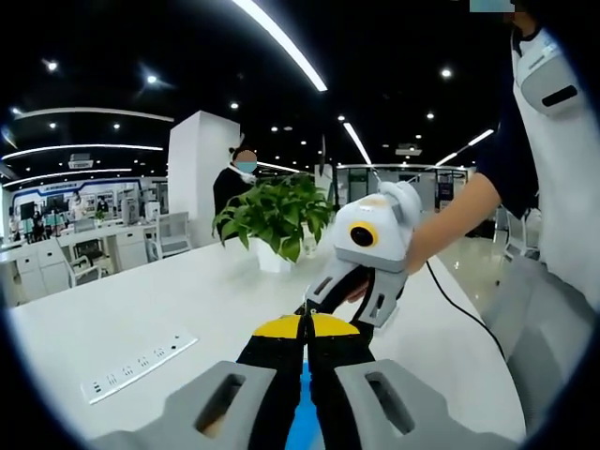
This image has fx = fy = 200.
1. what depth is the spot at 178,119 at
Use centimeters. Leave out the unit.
287
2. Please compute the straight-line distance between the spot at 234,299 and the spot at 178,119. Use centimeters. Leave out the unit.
398
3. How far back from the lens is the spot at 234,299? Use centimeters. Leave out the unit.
47
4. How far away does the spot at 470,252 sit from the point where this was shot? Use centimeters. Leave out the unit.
295
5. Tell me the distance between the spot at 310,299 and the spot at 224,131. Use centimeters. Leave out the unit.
371
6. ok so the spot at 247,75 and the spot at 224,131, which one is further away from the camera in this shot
spot at 224,131
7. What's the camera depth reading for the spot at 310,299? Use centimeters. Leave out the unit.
19
